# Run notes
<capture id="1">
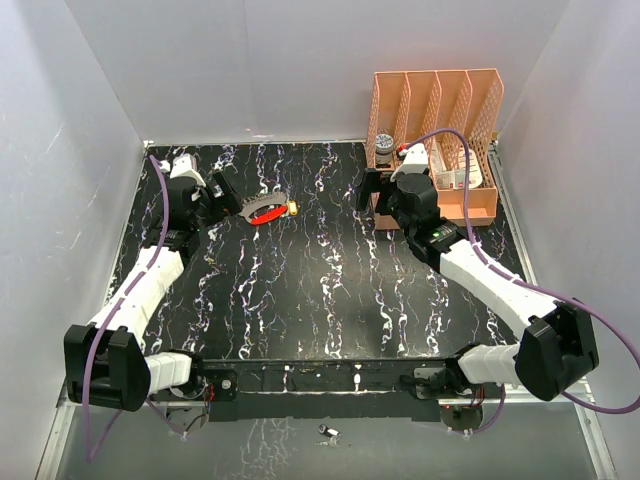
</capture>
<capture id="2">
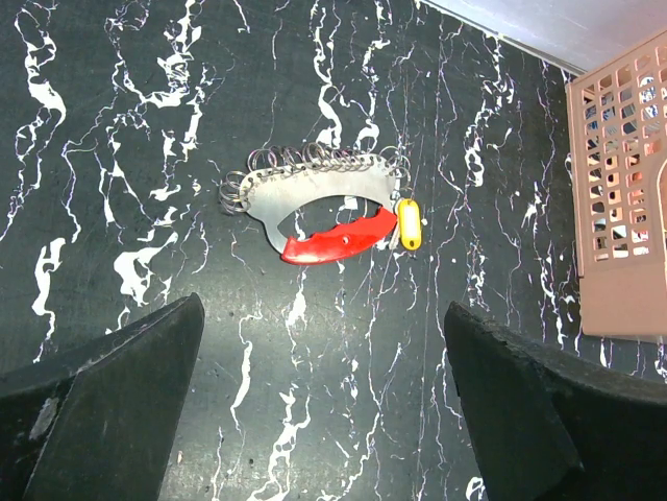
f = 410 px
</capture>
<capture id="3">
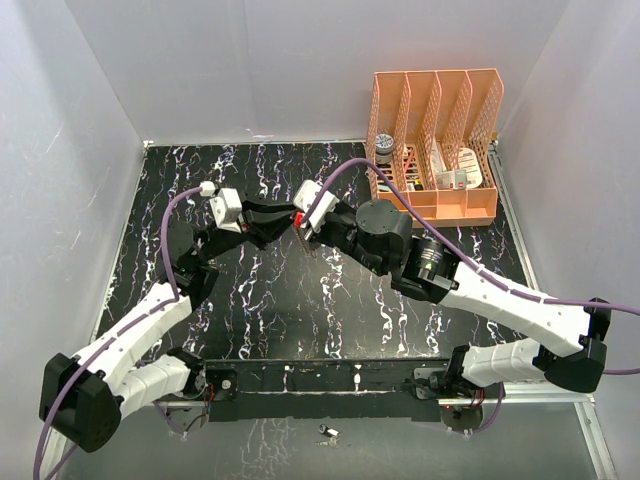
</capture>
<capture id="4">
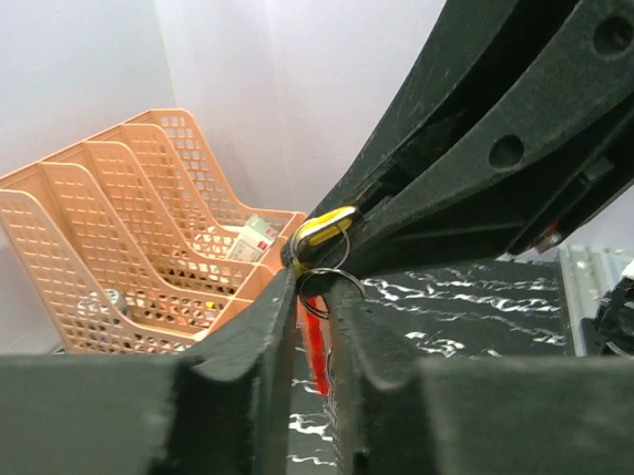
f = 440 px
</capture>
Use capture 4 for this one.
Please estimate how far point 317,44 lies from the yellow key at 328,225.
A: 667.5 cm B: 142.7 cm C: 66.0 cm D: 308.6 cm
C
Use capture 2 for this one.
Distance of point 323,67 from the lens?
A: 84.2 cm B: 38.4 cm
B
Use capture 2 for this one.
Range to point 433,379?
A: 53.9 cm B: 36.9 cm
B
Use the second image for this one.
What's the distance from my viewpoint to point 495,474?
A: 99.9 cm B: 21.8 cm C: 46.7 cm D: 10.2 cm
D
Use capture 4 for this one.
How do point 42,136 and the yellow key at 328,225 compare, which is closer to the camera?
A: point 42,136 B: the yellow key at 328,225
B
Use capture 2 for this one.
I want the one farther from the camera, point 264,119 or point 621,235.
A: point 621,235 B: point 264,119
A
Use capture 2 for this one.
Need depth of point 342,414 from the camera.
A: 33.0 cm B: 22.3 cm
A
